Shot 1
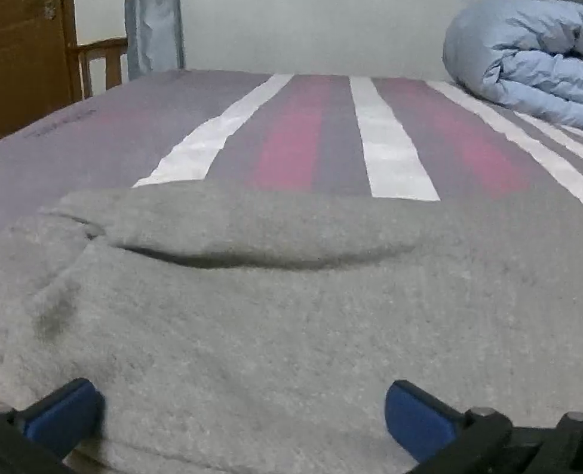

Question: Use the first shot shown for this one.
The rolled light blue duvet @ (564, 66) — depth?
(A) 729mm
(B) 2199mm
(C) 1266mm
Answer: (A)

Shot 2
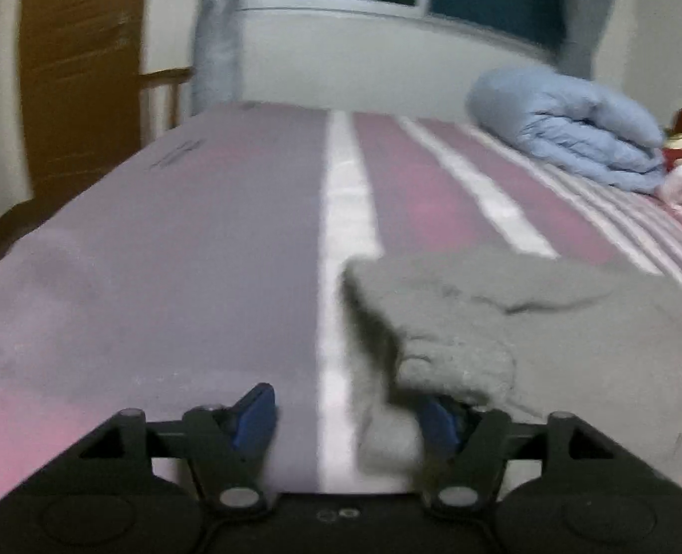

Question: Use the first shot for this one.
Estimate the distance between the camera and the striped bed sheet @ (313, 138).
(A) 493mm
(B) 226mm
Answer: (A)

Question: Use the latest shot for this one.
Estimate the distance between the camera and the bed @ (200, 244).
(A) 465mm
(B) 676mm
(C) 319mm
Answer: (C)

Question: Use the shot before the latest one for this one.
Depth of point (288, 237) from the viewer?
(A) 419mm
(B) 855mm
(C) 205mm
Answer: (C)

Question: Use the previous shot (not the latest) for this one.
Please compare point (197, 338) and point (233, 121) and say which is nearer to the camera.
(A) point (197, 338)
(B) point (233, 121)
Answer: (A)

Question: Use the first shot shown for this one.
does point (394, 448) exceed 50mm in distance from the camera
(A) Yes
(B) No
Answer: (A)

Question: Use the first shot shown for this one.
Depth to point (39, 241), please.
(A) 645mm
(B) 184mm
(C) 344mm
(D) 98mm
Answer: (B)

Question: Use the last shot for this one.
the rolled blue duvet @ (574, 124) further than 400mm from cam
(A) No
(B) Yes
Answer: (B)

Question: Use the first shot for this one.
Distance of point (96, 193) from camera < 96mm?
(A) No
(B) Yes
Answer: (A)

